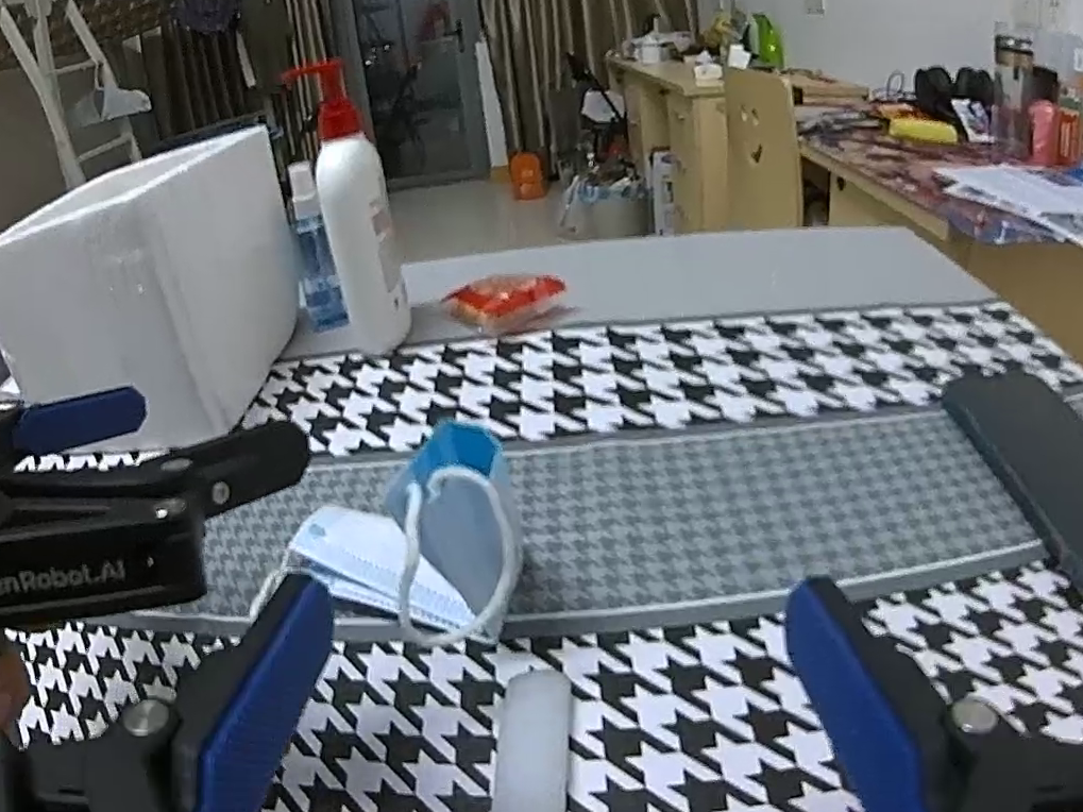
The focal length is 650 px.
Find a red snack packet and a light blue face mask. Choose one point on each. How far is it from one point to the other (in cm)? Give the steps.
Red snack packet: pixel (493, 303), depth ~ 42.9 cm
Light blue face mask: pixel (452, 495), depth ~ 17.9 cm
Offset in the image plane ~ 9.4 cm
Depth offset = 42.9 - 17.9 = 25.0 cm
Straight-line distance = sqrt(offset in the image plane**2 + depth offset**2) = sqrt(9.4**2 + 25.0**2) = 26.7 cm
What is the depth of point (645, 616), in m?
0.23
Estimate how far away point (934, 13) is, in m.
1.17
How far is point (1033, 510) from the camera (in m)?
0.23
